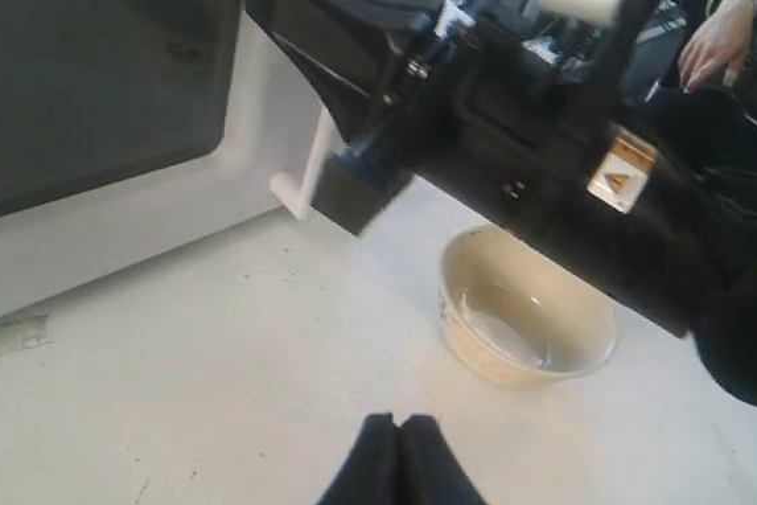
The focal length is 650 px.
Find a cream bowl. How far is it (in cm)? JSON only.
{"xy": [526, 316], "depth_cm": 45.4}
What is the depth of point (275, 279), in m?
0.43
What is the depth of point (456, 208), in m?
0.56
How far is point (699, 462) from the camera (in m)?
0.44
